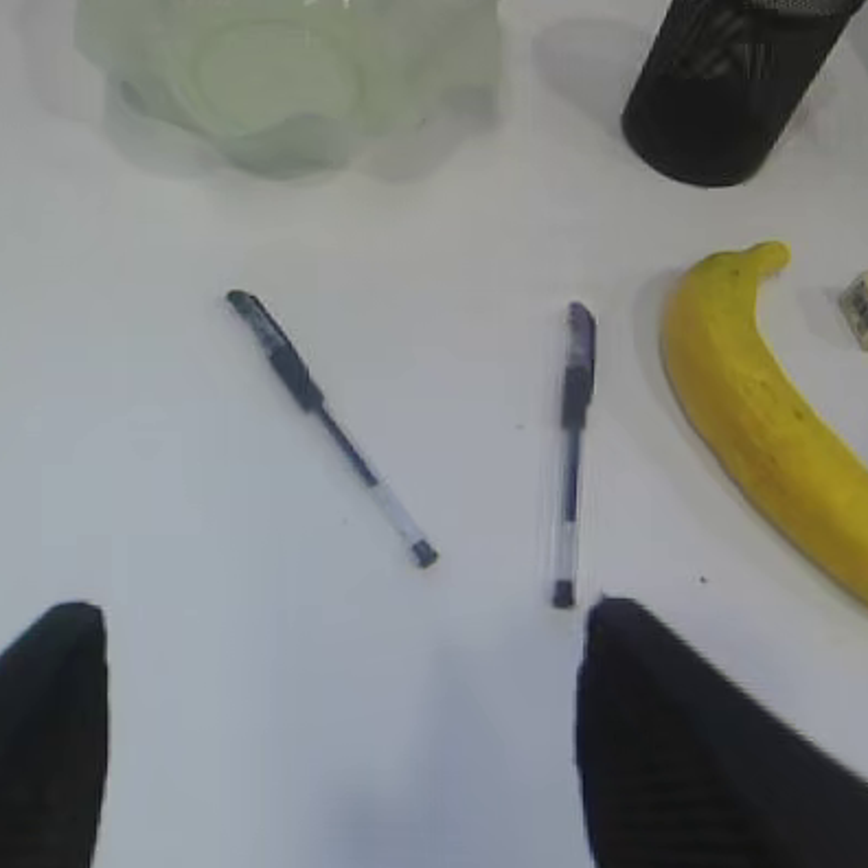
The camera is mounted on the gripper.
how much distance between gripper fingers and the pens at (568, 448)
Report lengths in cm. Answer in JSON. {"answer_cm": 35.7}
